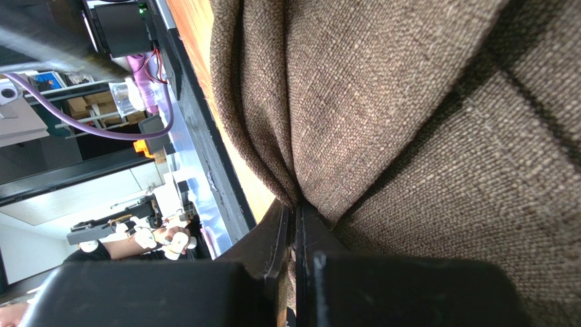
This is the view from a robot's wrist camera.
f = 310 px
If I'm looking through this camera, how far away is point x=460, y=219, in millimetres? 73 millimetres.
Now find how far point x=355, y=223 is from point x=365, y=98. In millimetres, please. 51 millimetres.
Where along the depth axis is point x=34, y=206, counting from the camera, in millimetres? 3748 millimetres.
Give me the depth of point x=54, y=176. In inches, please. 161.4 inches.
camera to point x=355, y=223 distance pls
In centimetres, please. 11.2 centimetres.
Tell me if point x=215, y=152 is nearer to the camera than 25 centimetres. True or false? False.
